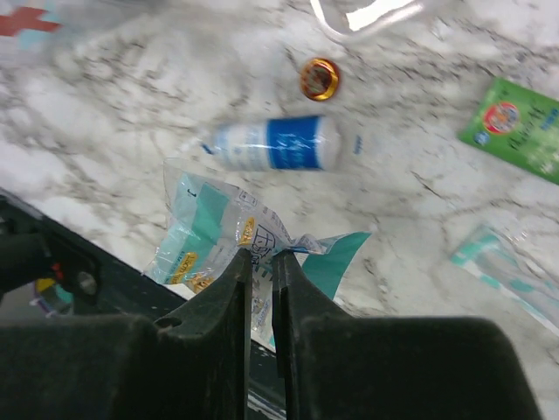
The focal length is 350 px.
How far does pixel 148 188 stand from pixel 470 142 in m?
0.27

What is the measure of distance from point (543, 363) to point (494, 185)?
118 mm

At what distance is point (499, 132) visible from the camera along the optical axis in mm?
168

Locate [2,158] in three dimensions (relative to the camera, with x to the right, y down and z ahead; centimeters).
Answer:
(-35.0, -6.6, 42.7)

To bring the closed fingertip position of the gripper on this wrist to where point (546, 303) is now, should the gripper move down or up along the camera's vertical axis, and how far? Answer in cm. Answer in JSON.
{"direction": "down", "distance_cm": 3.4}

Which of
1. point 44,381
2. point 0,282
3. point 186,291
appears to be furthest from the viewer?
point 0,282

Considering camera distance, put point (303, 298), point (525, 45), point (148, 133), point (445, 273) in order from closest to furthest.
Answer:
point (303, 298)
point (525, 45)
point (445, 273)
point (148, 133)

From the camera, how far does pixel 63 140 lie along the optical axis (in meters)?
0.36

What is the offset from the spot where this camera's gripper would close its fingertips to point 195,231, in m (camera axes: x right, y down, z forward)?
(-0.031, -0.010, 0.002)

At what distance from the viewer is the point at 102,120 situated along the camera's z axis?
324 mm

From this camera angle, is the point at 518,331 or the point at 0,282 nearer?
the point at 518,331

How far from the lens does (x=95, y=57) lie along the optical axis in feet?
0.99

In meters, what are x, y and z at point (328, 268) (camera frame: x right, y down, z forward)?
(0.024, 0.028, 0.173)

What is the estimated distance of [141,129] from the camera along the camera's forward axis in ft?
1.00

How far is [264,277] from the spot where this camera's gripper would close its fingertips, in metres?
0.01

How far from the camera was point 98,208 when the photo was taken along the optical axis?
1.207ft

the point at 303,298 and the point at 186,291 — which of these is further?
the point at 186,291

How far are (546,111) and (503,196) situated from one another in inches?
2.05

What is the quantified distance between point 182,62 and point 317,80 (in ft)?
0.38

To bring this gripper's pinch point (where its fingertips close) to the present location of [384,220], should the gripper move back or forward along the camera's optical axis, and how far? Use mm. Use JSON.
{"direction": "forward", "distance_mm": 80}

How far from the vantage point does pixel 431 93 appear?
195mm

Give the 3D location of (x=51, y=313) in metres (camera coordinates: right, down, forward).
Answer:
(-0.325, 0.144, 0.482)

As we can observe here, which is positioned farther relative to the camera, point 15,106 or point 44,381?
point 15,106

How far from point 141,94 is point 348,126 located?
0.597 feet

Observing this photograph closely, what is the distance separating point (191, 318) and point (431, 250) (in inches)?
7.40

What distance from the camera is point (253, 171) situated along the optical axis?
0.24 metres

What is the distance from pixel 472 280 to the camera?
216 millimetres
